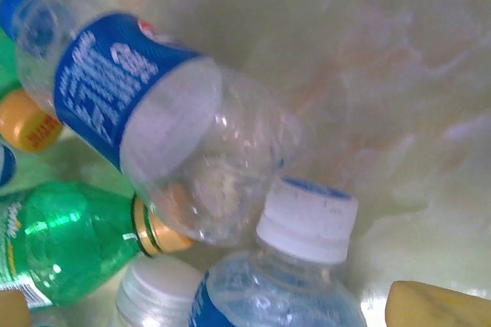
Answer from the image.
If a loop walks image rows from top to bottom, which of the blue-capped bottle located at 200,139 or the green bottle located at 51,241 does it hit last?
the green bottle

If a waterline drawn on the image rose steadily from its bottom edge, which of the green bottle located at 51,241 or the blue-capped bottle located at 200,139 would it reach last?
the blue-capped bottle

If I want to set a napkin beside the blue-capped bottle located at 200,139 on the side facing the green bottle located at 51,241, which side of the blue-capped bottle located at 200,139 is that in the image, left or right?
left

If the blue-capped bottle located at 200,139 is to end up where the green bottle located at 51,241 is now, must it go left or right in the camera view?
left

